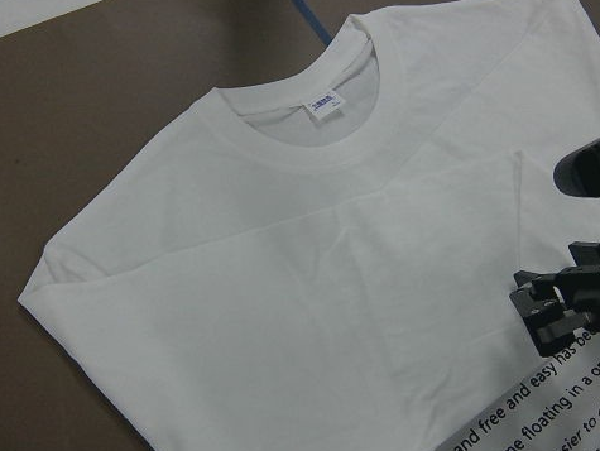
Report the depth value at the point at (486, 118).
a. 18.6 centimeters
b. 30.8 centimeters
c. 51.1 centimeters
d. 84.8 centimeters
c
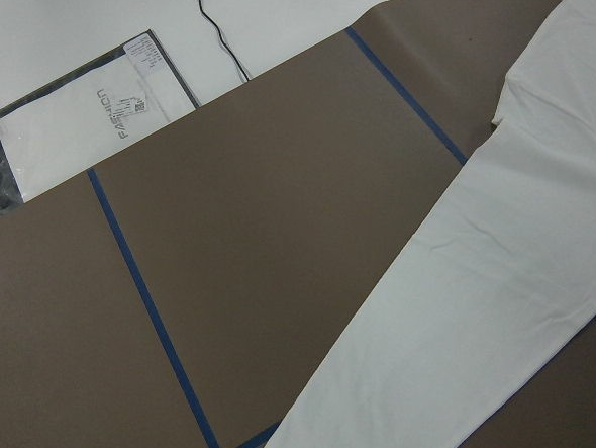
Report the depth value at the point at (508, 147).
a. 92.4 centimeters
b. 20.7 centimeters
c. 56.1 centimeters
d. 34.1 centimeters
c
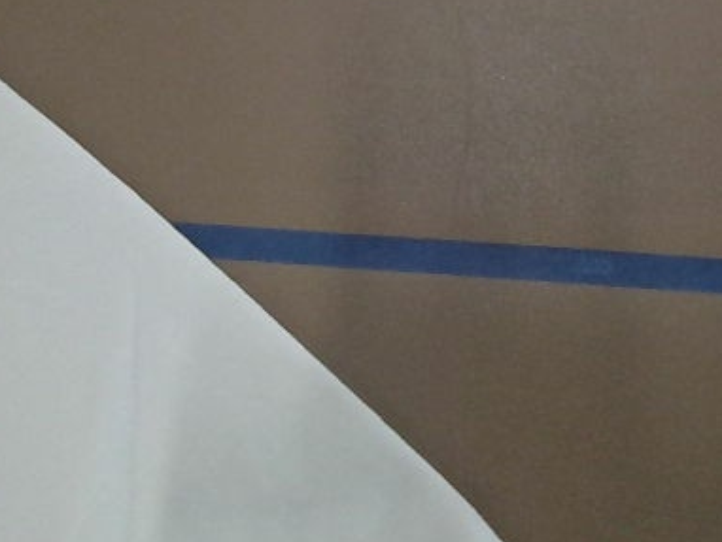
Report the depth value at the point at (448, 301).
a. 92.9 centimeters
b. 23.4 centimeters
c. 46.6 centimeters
b
